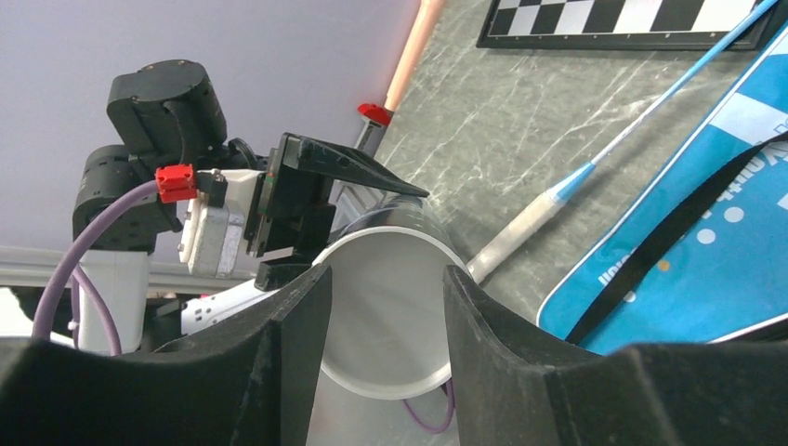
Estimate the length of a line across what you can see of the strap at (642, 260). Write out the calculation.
Actual size ≈ 21.5 cm
Endpoints: (568, 334), (762, 143)
Size in pixels = √((762 − 568)² + (334 − 143)²) = 272 px
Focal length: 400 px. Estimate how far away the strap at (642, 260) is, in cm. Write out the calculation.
Distance from the camera = focal length × actual size ÷ size in pixels = 400 × 21.5 ÷ 272 = 31.6 cm
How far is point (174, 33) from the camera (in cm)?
55.1
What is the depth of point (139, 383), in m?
0.045
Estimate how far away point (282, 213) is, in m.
0.295
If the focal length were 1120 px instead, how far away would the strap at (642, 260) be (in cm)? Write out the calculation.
Distance from the camera = focal length × actual size ÷ size in pixels = 1120 × 21.5 ÷ 272 = 88.5 cm
